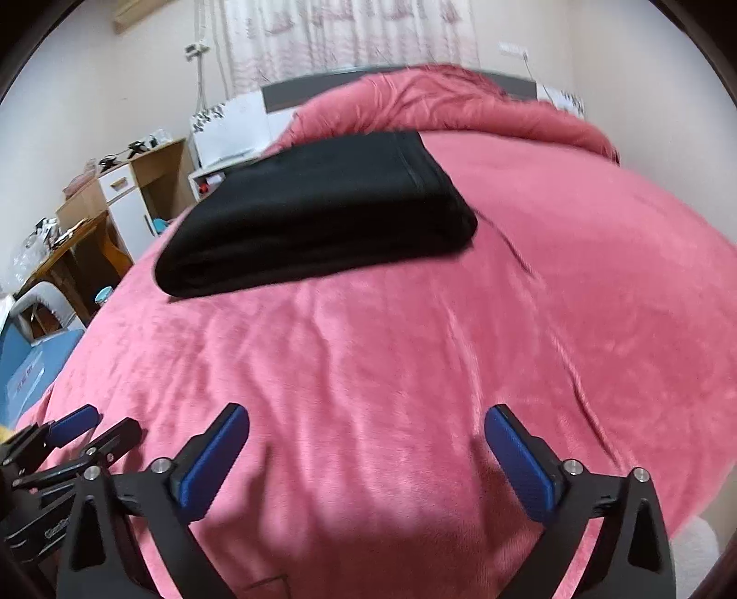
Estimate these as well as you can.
**Question:** For point [450, 241] and point [246, 137], whose distance to the camera is larger?
**Answer:** point [246, 137]

**Question:** For point [509, 110] and point [348, 270], whose distance to the camera is larger?
**Answer:** point [509, 110]

**Question:** For point [569, 209] and point [249, 284], whose distance to the camera is larger?
**Answer:** point [569, 209]

**Question:** Give me the range from the camera to point [607, 303]. (in centimetres)
**Answer:** 20.6 centimetres

**Question:** how far is point [348, 270] from point [249, 284] in real life
(in centimetres)
**Answer:** 9.4 centimetres

**Question:** Tell me the distance between point [246, 137] and point [607, 303]. (in centimetres)
**Answer:** 220.7 centimetres

